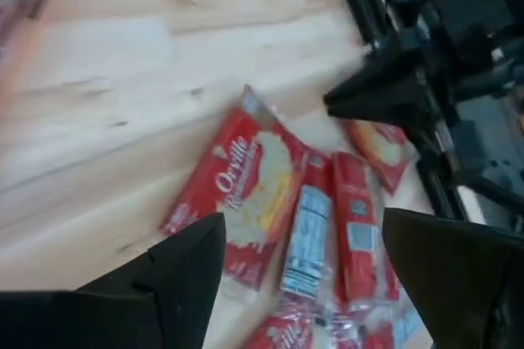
### If the camera pans steadily, which direction, left or right, makes the packet at column 370, row 286 drop out of view soonest?
left

### If this photo were placed immediately to the left of another photo, would the packet at column 370, row 286 be closer to the join than to this photo's outer edge?
yes

